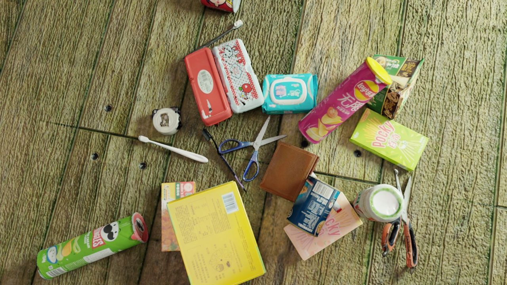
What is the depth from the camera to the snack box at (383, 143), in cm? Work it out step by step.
Edge pixels: (356, 124), (420, 156)
Physical span across the view ~ 16.5 cm
Span in the image = sqrt((420 - 356)**2 + (156 - 124)**2) = 72 px
Focal length ~ 360 px
Distance = focal length * physical span / span in the image = 360 * 16.5 / 72 = 82.5 cm
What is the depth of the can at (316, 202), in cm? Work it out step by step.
Edge pixels: (324, 183), (300, 229)
Physical span across the view ~ 11.2 cm
Span in the image = sqrt((324 - 300)**2 + (229 - 183)**2) = 52 px
Distance = focal length * physical span / span in the image = 360 * 11.2 / 52 = 77.5 cm
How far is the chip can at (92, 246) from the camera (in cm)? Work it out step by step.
Edge pixels: (37, 268), (146, 225)
Physical span across the view ~ 26.5 cm
Span in the image = sqrt((146 - 37)**2 + (268 - 225)**2) = 117 px
Distance = focal length * physical span / span in the image = 360 * 26.5 / 117 = 81.5 cm
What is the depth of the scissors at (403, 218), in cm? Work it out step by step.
Edge pixels: (397, 170), (406, 262)
Physical span across the view ~ 19.8 cm
Span in the image = sqrt((406 - 397)**2 + (262 - 170)**2) = 92 px
Distance = focal length * physical span / span in the image = 360 * 19.8 / 92 = 77.5 cm
